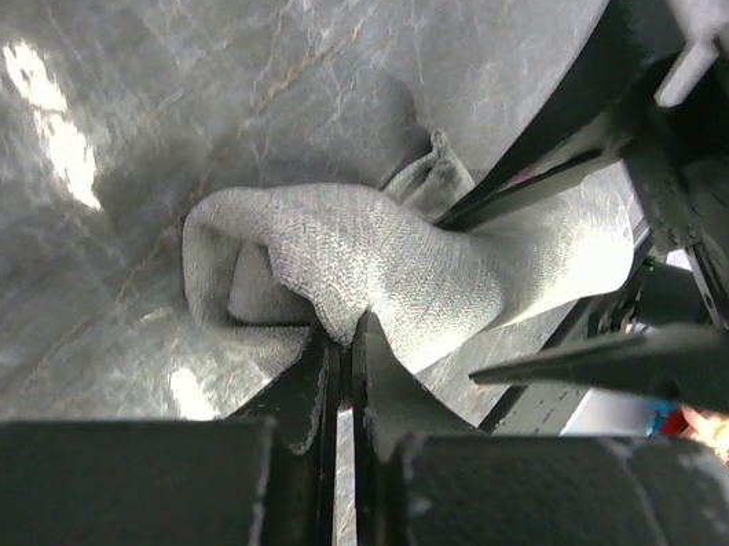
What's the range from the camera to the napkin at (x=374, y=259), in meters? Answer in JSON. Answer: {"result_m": 0.15}
